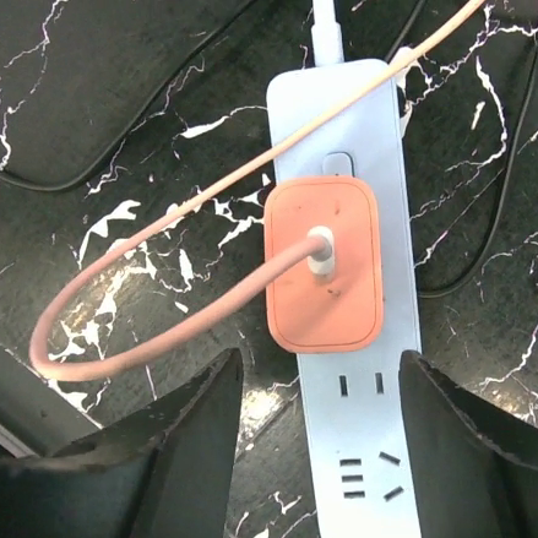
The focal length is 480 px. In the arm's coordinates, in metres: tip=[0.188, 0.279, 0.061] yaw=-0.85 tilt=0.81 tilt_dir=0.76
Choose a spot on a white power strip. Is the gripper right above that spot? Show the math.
White power strip: pixel (364, 494)
Where the gripper would land: (324, 349)
Error right in the picture ~ 0.015 m
Error up in the picture ~ -0.054 m
Picture right, in the arm's axes = (cos(yaw), sin(yaw)) = (cos(-0.85), sin(-0.85)) = (0.660, -0.751)
Picture up, in the arm's axes = (-sin(yaw), cos(yaw)) = (0.751, 0.660)
Move = error right * picture right + error up * picture up = 0.015 * (0.660, -0.751) + (-0.054) * (0.751, 0.660) = (-0.031, -0.047) m
Target = tip + move = (0.188, 0.279) + (-0.031, -0.047) = (0.157, 0.232) m
Length of the move = sqrt((-0.031)**2 + (-0.047)**2) = 0.056 m
Lined up (within 0.02 m)? 0.056 >= 0.02, so no
